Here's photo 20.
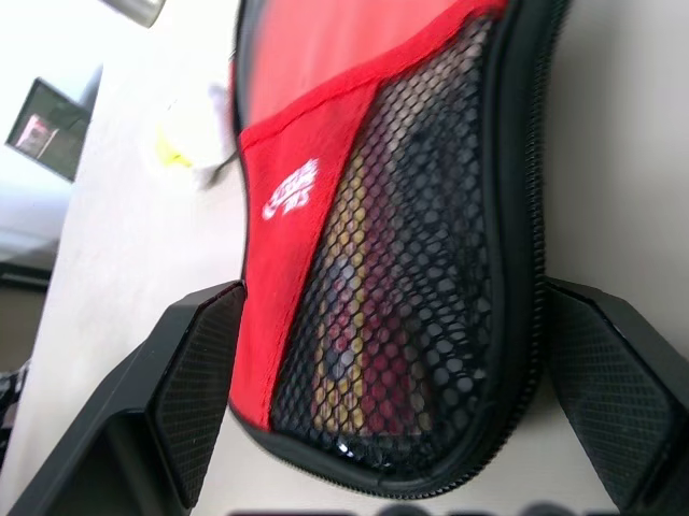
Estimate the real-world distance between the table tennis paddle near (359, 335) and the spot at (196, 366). Estimated: 1.8 in.
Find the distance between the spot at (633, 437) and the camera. Roughly 2.6 in from the viewpoint.
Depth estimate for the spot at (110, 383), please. The depth is 2.5 in.
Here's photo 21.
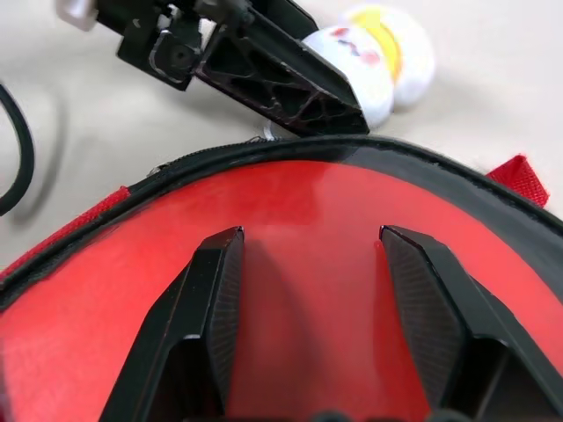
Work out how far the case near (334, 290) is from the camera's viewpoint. About 4.0 in.
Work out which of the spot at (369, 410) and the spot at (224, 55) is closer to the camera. Should be the spot at (369, 410).
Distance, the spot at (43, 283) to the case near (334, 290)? Roughly 3.3 in in a straight line.
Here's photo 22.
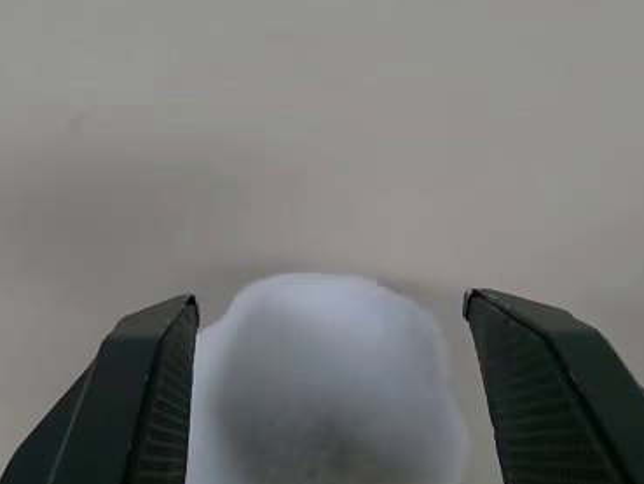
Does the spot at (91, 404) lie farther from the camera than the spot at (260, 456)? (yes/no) no
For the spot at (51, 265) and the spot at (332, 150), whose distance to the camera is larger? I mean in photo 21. The spot at (332, 150), I'd say.
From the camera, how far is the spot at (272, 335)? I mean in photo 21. Its depth is about 3.7 in.
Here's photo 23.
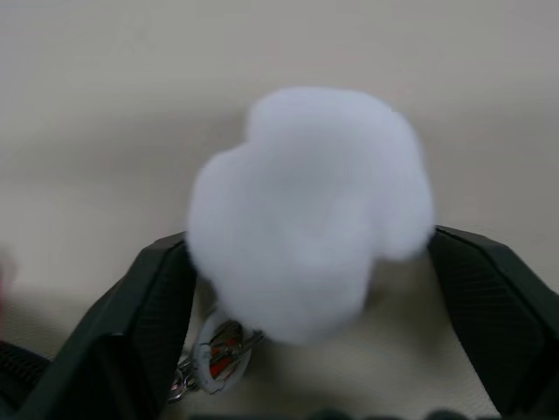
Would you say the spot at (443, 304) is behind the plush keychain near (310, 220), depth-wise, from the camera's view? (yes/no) yes
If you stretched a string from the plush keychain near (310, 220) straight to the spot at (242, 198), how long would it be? About 0.6 in, straight-line.
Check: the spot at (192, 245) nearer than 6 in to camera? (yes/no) yes
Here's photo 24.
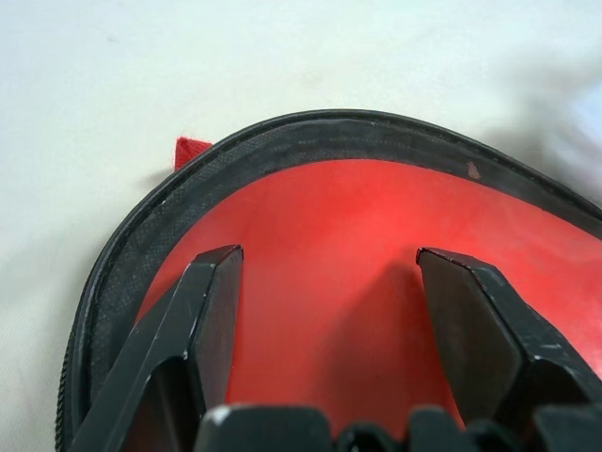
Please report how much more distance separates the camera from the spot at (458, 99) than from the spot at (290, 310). Around 3.1 in, I think.
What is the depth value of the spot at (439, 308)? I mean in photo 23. Depth: 3.6 in.
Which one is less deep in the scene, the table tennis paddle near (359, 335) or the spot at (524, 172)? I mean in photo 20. It looks like the spot at (524, 172) is nearer.
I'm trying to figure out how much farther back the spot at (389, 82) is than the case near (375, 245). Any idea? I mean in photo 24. My estimate is 2.5 in.
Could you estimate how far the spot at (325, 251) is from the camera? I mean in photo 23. The spot at (325, 251) sits about 2.8 in away.
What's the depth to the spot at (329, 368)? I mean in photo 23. The depth is 3.5 in.
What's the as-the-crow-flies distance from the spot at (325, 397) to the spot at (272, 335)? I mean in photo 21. That's roughly 0.8 in.
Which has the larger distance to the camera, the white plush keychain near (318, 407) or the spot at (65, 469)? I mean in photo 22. The white plush keychain near (318, 407) is the more distant one.
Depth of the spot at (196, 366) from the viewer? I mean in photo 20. The depth is 2.9 in.
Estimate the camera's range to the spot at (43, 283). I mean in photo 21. The depth is 3.9 in.
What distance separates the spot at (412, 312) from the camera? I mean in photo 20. 3.7 in from the camera.
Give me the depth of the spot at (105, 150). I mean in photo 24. Approximately 5.4 in.
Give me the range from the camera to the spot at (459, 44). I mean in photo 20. Depth: 3.9 in.
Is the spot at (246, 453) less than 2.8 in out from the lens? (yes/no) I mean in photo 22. no
